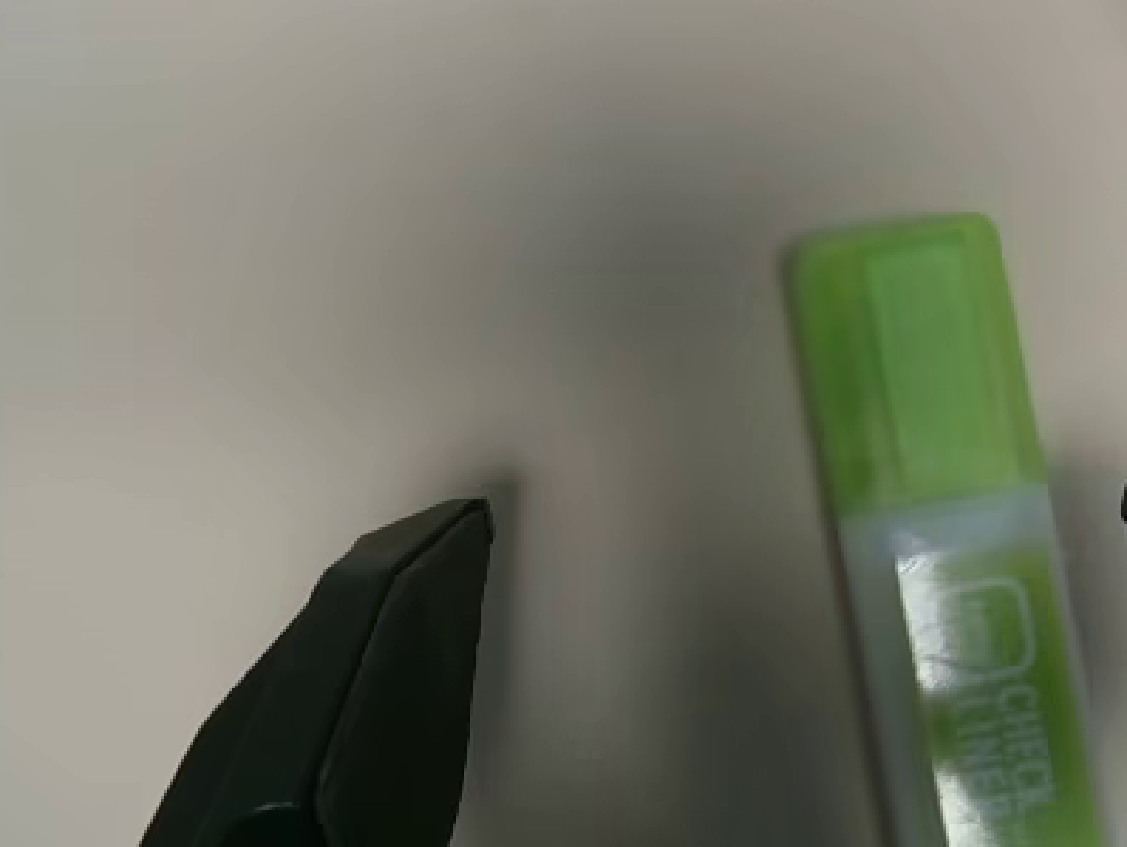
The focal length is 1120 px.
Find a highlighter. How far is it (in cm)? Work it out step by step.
Position in the image: (958, 627)
Edges: (847, 622), (1064, 581)
Apparent size = sqrt((1064 - 847)^2 + (622 - 581)^2) = 221 px
Actual size: about 2.7 cm
Depth = focal length * actual size / apparent size = 1120 * 2.7 / 221 = 13.7 cm
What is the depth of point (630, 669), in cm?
13.9
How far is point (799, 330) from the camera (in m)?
0.141
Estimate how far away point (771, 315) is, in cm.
14.0
